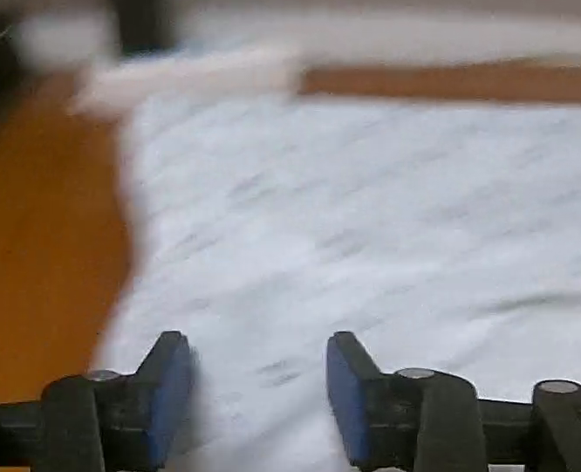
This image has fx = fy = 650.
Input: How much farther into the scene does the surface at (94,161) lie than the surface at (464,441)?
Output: Just about 0.247 meters.
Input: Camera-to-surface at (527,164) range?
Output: It's 0.306 meters away.
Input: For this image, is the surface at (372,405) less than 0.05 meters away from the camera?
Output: no
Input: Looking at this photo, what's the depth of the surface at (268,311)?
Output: Depth: 0.214 meters.
